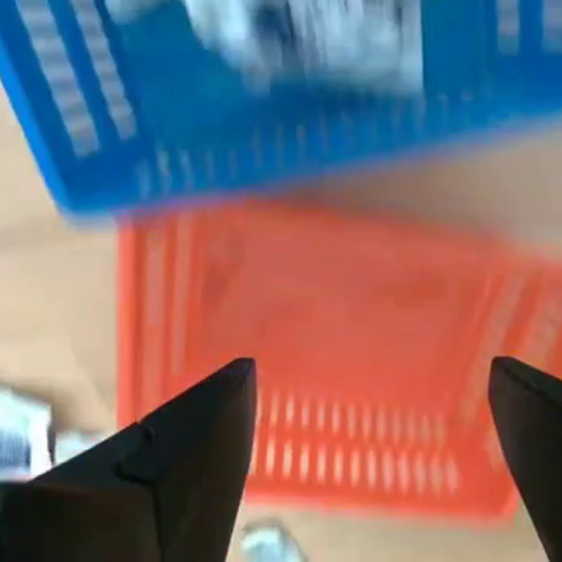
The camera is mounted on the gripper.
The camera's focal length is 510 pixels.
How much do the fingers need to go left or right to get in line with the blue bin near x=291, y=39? 0.8 inches to the left
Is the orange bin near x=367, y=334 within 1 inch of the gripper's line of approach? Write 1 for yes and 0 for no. 0
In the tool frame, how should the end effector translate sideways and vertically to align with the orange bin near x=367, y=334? 0.3 inches to the right, 1.5 inches down
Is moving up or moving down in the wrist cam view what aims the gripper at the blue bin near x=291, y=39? up
